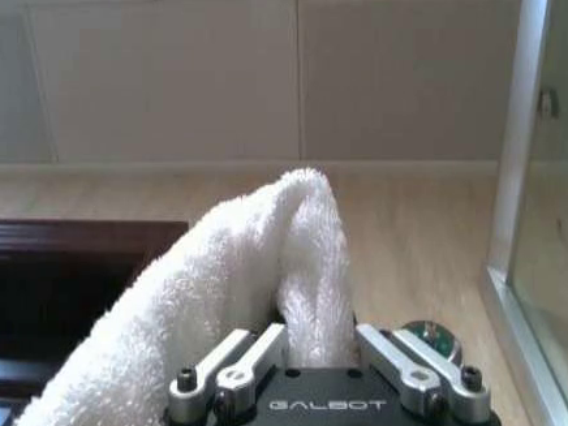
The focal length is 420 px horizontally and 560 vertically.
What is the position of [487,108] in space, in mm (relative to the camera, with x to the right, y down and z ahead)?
(455, -175, 918)

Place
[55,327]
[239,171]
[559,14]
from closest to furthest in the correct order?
[559,14]
[55,327]
[239,171]

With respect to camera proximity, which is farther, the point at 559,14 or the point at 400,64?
the point at 400,64

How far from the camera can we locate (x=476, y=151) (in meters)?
0.958

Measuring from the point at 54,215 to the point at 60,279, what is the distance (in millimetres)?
201

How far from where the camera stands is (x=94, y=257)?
781 mm

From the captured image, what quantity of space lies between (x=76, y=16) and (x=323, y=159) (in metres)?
0.619

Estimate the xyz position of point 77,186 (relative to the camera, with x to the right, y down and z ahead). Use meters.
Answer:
(-0.501, -0.049, 1.032)

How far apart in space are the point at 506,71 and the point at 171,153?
0.782 meters

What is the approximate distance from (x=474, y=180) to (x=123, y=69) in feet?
2.730

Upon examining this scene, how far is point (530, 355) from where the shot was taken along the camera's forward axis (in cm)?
52.5

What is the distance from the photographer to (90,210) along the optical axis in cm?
95.4

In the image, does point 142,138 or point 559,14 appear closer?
point 559,14

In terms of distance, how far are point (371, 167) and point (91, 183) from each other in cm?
68.3

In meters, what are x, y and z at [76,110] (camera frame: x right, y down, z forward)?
(-0.506, -0.190, 1.029)

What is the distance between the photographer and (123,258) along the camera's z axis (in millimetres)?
775

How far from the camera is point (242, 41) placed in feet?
3.031

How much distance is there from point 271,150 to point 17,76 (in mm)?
629

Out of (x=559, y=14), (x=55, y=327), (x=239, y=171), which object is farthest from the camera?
(x=239, y=171)

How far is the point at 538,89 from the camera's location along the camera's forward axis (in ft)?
1.742

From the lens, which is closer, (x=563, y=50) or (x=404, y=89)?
(x=563, y=50)

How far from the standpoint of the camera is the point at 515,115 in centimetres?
57.0

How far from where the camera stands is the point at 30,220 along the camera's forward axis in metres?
0.875
